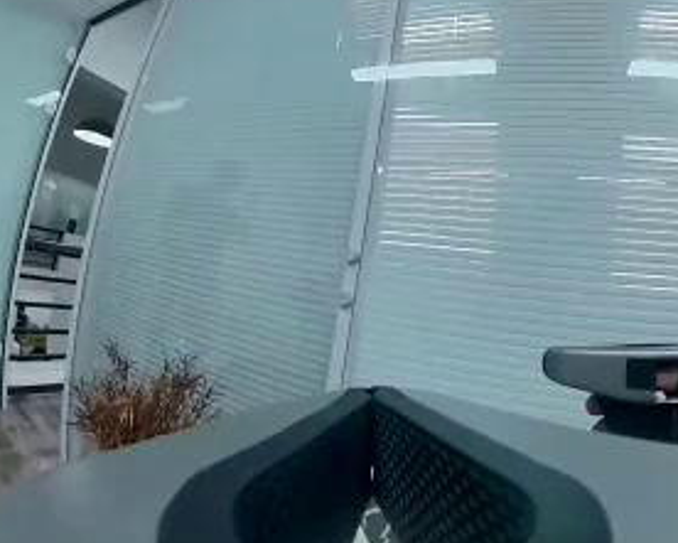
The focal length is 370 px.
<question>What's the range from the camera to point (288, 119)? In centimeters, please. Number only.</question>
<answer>94.5</answer>
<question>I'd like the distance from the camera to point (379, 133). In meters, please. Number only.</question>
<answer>0.817</answer>
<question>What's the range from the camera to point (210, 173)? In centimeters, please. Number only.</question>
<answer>105.1</answer>
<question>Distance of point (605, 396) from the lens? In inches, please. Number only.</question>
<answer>7.9</answer>
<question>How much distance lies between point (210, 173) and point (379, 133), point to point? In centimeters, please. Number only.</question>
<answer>53.3</answer>
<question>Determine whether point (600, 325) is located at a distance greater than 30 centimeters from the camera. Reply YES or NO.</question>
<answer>YES.</answer>
